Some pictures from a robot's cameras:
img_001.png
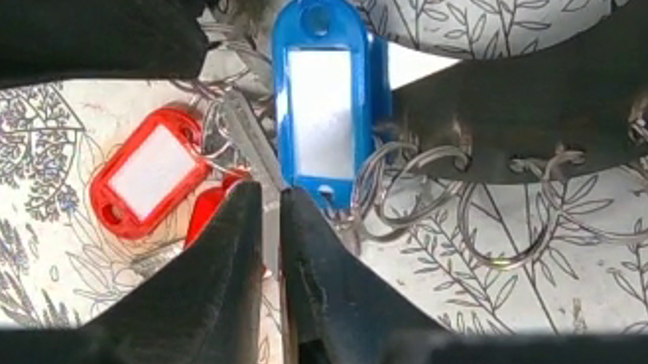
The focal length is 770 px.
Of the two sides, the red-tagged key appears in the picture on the left.
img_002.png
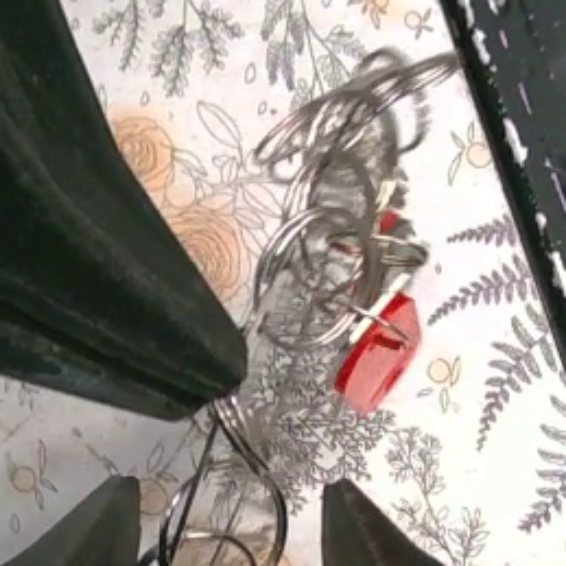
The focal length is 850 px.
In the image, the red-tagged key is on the right.
